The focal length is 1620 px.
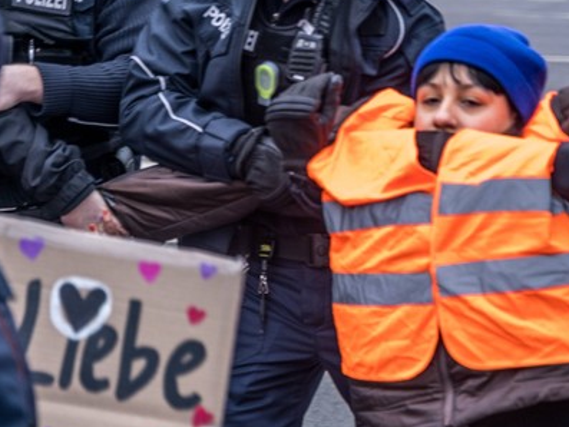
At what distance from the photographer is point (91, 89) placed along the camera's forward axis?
3.92m

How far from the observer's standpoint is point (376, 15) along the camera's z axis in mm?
3569

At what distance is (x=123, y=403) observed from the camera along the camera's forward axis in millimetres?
2914

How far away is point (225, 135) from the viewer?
3469mm

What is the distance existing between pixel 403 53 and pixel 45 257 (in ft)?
3.32

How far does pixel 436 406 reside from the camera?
116 inches

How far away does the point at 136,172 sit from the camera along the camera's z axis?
3.75m

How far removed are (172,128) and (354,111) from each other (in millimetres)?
462

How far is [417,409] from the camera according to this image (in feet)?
9.71

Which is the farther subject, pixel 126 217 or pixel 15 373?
pixel 126 217

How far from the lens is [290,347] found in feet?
11.8

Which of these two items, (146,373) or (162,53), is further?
(162,53)

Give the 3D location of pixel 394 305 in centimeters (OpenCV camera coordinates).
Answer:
(21, 17, 300)

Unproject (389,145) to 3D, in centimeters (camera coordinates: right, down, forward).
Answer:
(20, -13, 314)

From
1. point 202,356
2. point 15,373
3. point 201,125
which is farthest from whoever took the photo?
point 201,125

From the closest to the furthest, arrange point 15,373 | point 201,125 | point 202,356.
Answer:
point 15,373, point 202,356, point 201,125

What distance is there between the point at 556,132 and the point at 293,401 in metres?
0.94

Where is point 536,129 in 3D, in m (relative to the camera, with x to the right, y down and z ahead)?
(0.49, -0.16, 3.12)

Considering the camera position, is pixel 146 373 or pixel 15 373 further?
pixel 146 373

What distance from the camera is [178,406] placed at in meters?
2.87

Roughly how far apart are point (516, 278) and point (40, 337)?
0.88 metres

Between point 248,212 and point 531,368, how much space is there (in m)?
0.87

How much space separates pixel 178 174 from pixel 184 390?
2.79 ft
